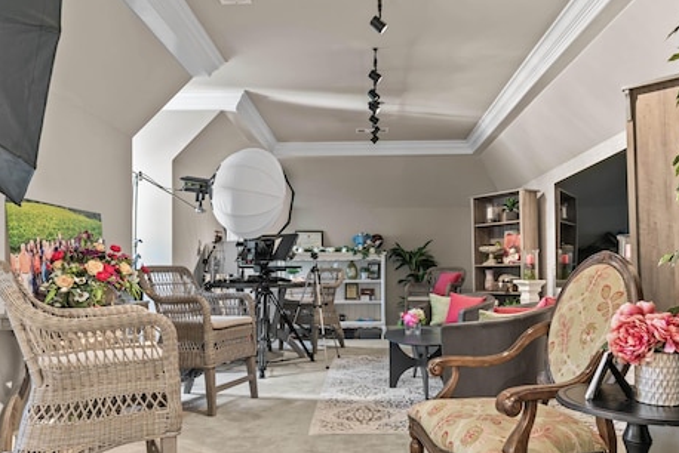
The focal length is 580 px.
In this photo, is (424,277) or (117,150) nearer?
(117,150)

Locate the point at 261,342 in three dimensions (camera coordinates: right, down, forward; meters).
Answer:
(-0.68, 1.03, 5.03)

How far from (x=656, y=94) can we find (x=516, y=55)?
2183mm

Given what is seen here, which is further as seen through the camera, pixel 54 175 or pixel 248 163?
pixel 248 163

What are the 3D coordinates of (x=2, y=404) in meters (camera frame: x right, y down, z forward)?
(-1.53, 0.81, 2.62)

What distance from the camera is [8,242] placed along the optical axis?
2.75 meters

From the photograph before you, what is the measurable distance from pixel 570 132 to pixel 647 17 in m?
1.92

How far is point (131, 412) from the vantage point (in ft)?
6.81

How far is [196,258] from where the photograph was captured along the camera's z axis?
668 cm

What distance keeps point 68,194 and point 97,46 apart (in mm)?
865

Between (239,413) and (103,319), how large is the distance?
179 centimetres

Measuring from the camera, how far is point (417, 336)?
3.91 metres

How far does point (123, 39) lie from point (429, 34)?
2.02m

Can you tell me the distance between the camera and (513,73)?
494cm

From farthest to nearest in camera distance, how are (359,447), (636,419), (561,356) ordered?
(359,447) → (561,356) → (636,419)

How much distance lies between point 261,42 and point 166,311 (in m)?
2.04

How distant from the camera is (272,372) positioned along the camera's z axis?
16.4 ft

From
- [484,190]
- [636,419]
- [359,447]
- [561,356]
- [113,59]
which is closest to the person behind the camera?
[636,419]

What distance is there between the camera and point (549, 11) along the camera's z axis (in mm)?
3746

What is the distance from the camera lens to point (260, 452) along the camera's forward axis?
2.82 meters

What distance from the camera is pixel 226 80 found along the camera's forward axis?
5.15 metres

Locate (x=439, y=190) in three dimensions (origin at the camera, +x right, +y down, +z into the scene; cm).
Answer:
(144, -51, 823)

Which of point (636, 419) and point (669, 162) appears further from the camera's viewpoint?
point (669, 162)
